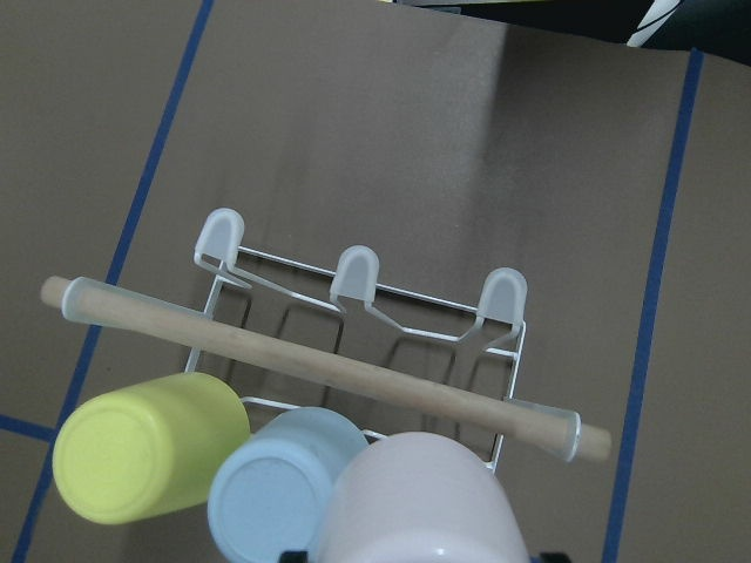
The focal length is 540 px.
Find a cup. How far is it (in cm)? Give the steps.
Position in the image: (142, 450)
Opposite edges: (53, 472), (247, 424)
Size in the image = √((247 − 53)² + (472 − 424)²) = 200 px
Actual size ≈ 9.7 cm
Distance = focal length × actual size ÷ size in the image = 540 × 9.7 ÷ 200 = 26.2 cm
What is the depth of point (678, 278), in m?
0.40
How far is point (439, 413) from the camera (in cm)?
22.4
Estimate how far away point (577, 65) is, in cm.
43.5
